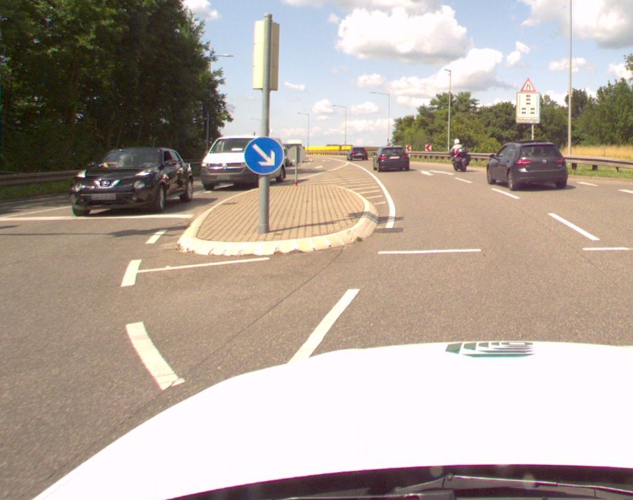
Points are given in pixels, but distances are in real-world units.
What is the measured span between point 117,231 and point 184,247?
2879 mm

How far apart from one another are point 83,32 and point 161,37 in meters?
4.79

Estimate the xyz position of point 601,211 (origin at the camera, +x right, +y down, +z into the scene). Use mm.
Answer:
(5749, -614, 9988)

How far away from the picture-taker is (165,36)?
28.3 m

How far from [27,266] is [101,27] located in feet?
61.2

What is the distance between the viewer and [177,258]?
27.3ft

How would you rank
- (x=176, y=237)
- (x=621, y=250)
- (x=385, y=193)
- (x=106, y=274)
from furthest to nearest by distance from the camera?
(x=385, y=193) > (x=176, y=237) > (x=106, y=274) > (x=621, y=250)

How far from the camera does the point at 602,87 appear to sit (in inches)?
2388

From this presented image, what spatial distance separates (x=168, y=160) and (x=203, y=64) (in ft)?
59.0

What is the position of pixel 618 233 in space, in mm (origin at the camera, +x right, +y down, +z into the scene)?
(4723, -112, 7715)

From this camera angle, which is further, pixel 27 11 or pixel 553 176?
pixel 27 11

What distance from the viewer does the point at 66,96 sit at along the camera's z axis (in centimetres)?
2861

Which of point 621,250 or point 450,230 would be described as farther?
point 450,230

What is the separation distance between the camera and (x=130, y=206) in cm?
1380

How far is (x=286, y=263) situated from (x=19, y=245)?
5094mm

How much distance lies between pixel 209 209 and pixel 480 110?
6191 centimetres

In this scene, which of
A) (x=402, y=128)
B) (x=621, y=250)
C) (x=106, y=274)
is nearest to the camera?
(x=621, y=250)

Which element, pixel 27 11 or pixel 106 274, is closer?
pixel 106 274

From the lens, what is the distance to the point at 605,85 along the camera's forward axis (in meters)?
61.6

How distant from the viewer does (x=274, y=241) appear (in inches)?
349

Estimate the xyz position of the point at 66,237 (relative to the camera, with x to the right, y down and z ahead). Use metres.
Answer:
(-4.02, -0.35, 11.07)

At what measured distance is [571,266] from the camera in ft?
19.9

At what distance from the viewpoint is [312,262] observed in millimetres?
7366
